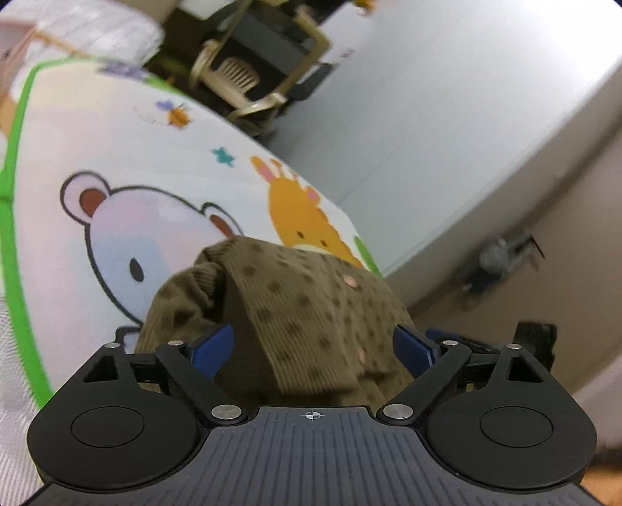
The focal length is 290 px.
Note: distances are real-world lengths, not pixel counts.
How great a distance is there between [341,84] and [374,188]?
2.244 feet

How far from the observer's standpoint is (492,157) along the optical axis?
79.0 centimetres

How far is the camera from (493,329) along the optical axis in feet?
3.520

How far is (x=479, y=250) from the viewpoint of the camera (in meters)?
1.125

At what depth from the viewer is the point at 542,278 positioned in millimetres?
974

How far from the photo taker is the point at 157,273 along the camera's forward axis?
0.213 metres

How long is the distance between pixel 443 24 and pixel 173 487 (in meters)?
1.614

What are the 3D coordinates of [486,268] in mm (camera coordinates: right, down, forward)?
(730, 43, 1055)

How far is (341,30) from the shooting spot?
123.0cm

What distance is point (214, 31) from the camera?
919 millimetres

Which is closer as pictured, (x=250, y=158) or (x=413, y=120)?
(x=250, y=158)

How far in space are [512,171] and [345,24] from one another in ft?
3.960

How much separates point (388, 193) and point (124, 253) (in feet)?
3.184

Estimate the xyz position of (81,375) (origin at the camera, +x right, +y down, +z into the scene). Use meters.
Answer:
(-0.072, 0.037, 0.063)

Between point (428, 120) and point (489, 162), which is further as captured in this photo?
point (428, 120)

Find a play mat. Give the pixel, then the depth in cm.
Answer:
(117, 156), 24.5 cm

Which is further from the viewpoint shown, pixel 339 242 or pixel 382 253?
pixel 382 253

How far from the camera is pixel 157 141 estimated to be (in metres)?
0.313
